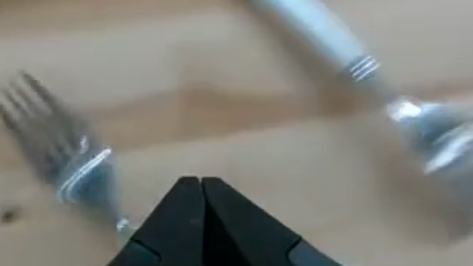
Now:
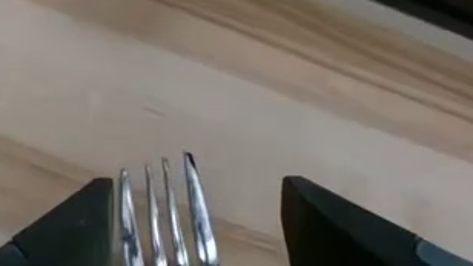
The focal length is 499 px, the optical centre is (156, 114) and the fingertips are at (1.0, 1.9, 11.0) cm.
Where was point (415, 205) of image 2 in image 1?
[188, 52]
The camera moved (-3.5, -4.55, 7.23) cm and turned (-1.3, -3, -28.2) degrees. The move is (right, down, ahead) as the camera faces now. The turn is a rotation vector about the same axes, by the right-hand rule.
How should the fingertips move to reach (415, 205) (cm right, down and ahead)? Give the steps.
Same point in image 1: (188, 52)
Lens distortion: small
Without the rotation = (188, 52) rotated by (1.3, 3, 28.2) degrees = (242, 70)
Shift in x = 242 - 415 = -173 px
Pixels from centre = 242 - 156 = 86 px
Depth = (focal length · move right - pixels from centre · move ahead) / shift = (499 · (-3.5) - 86 · 7.23) / (-173) = (-1746.5 - 621.78) / (-173) = -2368.28 / (-173) = 13.7 cm
Right of the camera = (x - centre x) · depth / focal length = (415 - 156) · 13.7 / 499 = 7.1 cm
Down from the camera = (y - centre y) · depth / focal length = (205 - 114) · 13.7 / 499 = 2.5 cm
Offset = (right, down, depth) - fingertips = (7.1, 2.5, 13.7) - (1.0, 1.9, 11.0) = (6.1, 0.6, 2.7) cm
Between the fingers? no
